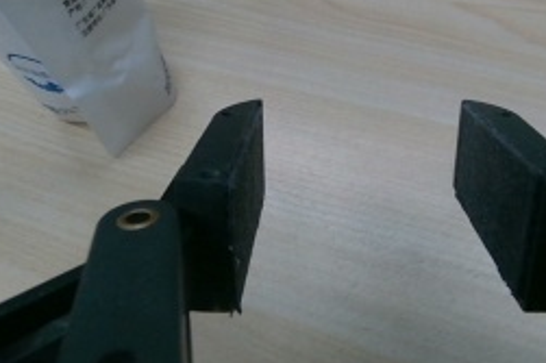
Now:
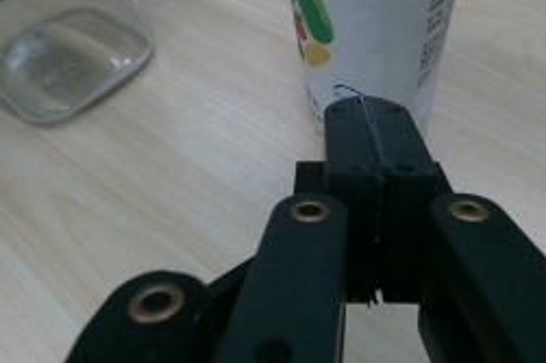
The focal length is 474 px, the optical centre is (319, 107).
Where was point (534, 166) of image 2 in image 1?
[289, 95]
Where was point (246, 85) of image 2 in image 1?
out of view
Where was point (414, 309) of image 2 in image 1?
hidden
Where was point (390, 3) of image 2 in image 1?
out of view
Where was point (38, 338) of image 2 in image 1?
out of view
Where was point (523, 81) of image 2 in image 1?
[282, 17]
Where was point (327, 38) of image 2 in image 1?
out of view
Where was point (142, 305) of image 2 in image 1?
on the gripper
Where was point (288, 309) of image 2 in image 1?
on the gripper
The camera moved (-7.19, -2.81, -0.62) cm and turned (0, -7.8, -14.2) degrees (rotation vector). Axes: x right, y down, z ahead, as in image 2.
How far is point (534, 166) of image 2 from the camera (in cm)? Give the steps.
Same point in image 1: (289, 95)
Lens distortion: small
Corrected for the turn = (289, 95) rotated by (0, 7.8, 14.2) degrees = (357, 96)
Parallax in x = 357 - 534 = -177 px
Pixels from centre = 357 - 319 = 38 px
Depth = (focal length × move right - pixels from centre × move ahead) / parallax = (474 × (-7.19) - 38 × (-0.62)) / (-177) = (-3408.06 - (-23.56)) / (-177) = -3384.5 / (-177) = 19.1 cm
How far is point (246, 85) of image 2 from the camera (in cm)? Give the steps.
Same point in image 1: out of view, so can't triangulate
Depth ≈ 21.9 cm
